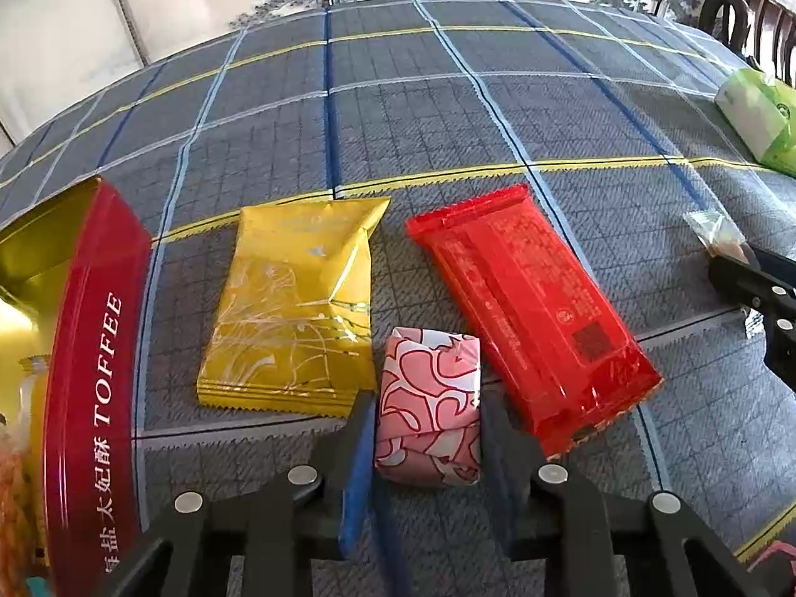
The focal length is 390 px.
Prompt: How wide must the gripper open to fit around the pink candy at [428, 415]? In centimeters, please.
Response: about 2.9 centimeters

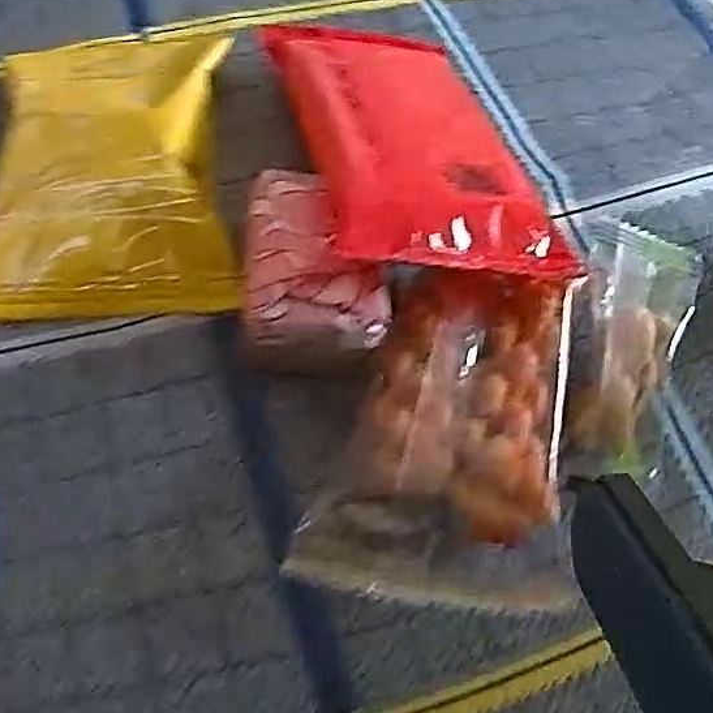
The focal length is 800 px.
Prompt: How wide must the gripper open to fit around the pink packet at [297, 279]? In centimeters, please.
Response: about 3.0 centimeters

